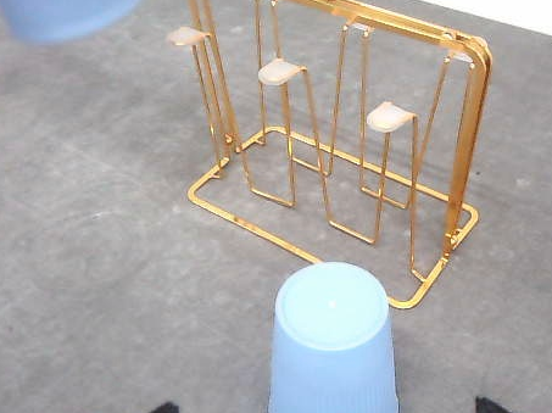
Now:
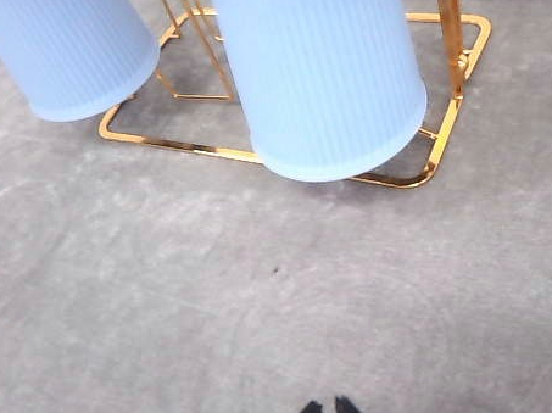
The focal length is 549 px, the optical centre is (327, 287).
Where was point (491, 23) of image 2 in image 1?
[479, 215]
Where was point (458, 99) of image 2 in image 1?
[444, 261]
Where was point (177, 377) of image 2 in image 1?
[211, 387]
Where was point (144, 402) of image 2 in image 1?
[184, 398]
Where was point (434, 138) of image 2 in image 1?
[422, 281]
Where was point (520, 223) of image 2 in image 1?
[462, 355]
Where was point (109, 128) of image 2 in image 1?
[195, 194]
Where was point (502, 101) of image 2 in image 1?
[472, 271]
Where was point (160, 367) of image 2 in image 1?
[200, 377]
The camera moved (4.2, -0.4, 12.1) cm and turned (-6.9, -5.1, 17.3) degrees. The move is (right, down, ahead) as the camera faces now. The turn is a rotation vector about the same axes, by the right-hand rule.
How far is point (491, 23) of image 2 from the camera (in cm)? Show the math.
Same point in image 1: (479, 215)
Lens distortion: small
Without the rotation = (479, 215) rotated by (6.9, 5.1, -17.3) degrees = (497, 92)
Shift in y = 92 - 23 = 69 px
Pixels from centre = 92 - 287 = -195 px
Depth = (focal length * move down - pixels from centre * move ahead) / shift = (549 * (-0.4) - (-195) * 12.1) / 69 = (-219.6 - (-2359.5)) / 69 = 2139.9 / 69 = 31.0 cm
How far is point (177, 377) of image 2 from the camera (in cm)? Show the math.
Same point in image 1: (211, 387)
Lens distortion: small
Without the rotation = (211, 387) rotated by (6.9, 5.1, -17.3) degrees = (286, 342)
Shift in x = 286 - 177 = 109 px
Pixels from centre = 286 - 327 = -41 px
Depth = (focal length * move right - pixels from centre * move ahead) / shift = (549 * 4.2 - (-41) * 12.1) / 109 = (2305.8 - (-496.1)) / 109 = 2801.9 / 109 = 25.7 cm
